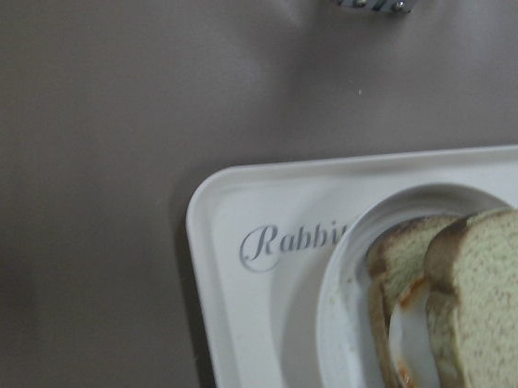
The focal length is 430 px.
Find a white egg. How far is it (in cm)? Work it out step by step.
Position in the image: (412, 339)
Edge pixels: (389, 350), (430, 343)
Span in the image = √((430 − 389)² + (350 − 343)²) = 42 px
Physical span ≈ 2.4 cm
Distance from the camera = focal length × physical span / span in the image = 430 × 2.4 / 42 = 24.6 cm
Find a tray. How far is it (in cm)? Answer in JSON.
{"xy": [246, 305], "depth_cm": 24.6}
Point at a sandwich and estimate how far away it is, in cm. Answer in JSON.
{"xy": [497, 315], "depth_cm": 24.8}
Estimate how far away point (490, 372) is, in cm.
24.0
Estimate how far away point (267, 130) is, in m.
0.275
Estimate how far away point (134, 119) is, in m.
0.250
